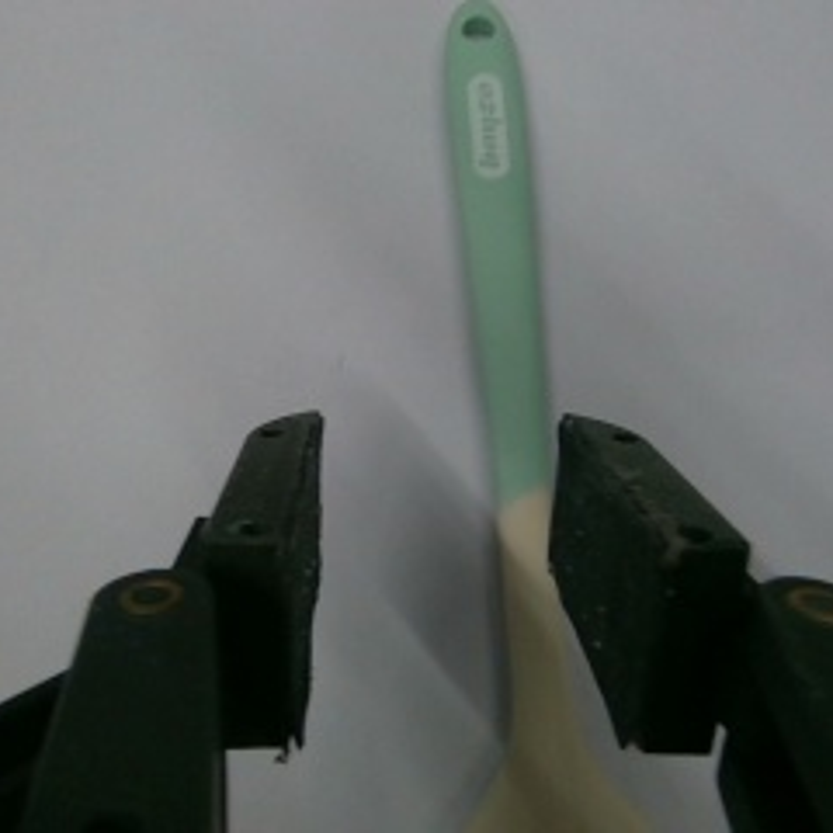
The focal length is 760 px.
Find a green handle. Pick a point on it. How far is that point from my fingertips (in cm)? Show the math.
Where the fingertips would meet: at (422, 474), depth ≈ 11.2 cm
Green handle: at (484, 81), depth ≈ 15.9 cm
Ahead = object depth − fingertip depth = 15.9 − 11.2 = 4.7 cm
Right of the fingertips ≈ 1.7 cm
Down from the fingertips ≈ -8.0 cm
Total distance = √(ahead² + right² + down²) = √(4.7² + 1.7² + (-8.0)²) = 9.4 cm
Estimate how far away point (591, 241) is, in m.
0.15
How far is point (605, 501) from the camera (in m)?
0.08
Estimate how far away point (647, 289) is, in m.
0.15
